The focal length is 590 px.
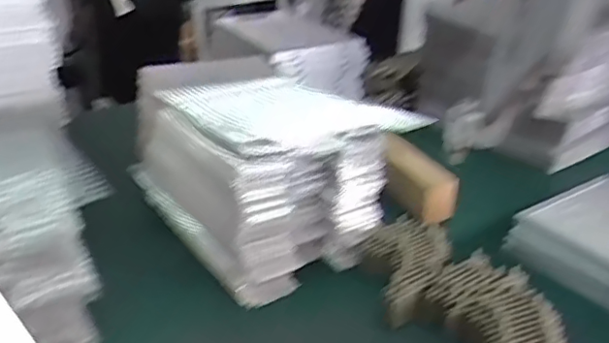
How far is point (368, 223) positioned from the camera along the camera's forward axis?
0.754 meters

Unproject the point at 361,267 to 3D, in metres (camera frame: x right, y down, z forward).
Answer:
(0.070, 0.119, 0.730)

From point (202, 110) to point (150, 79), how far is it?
17.5 centimetres

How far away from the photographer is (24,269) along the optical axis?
57.9cm

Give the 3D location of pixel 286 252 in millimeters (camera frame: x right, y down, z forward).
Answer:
(-21, 94, 692)

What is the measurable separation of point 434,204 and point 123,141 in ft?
3.153

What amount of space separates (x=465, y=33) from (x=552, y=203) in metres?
0.386

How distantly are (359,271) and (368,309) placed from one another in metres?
0.048

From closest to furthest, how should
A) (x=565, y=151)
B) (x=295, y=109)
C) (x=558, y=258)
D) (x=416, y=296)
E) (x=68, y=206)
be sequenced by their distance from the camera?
(x=68, y=206)
(x=416, y=296)
(x=558, y=258)
(x=295, y=109)
(x=565, y=151)

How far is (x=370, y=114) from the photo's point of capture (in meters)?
0.761

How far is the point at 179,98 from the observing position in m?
0.768

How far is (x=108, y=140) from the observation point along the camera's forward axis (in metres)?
1.596

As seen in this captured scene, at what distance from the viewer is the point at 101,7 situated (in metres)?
2.125

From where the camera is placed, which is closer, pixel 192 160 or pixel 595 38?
pixel 192 160

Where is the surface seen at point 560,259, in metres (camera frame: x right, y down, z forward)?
(0.307, 0.105, 0.712)

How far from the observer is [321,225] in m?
0.736

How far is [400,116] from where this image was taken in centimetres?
71.0

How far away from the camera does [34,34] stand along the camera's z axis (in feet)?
2.733

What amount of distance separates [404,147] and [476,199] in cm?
33.5

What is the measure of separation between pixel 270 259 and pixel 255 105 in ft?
0.879

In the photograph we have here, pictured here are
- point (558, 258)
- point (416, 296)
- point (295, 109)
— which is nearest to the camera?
point (416, 296)

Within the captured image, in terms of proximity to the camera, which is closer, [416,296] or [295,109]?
[416,296]

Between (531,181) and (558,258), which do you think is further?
(531,181)
